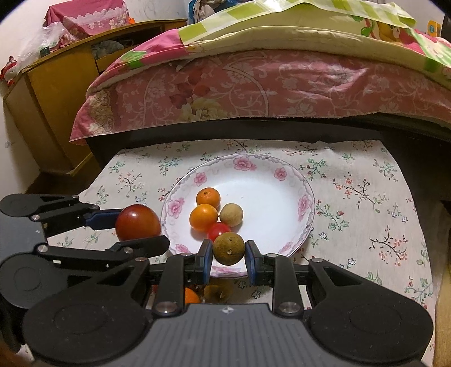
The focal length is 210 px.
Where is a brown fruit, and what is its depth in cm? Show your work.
Location: (229, 244)
Edges: (228, 232), (228, 265)
Span in the image = 265 − 232 = 33 px
True span ≈ 2.3 cm
Distance from the camera = focal length × true span / span in the image = 210 × 2.3 / 33 = 14.6 cm
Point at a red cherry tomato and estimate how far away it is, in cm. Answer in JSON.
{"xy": [137, 222], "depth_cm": 16.2}
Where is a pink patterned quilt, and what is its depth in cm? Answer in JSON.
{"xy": [270, 83], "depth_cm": 29.6}
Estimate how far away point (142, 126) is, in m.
0.395
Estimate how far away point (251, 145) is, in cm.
36.2
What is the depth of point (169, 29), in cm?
110.1
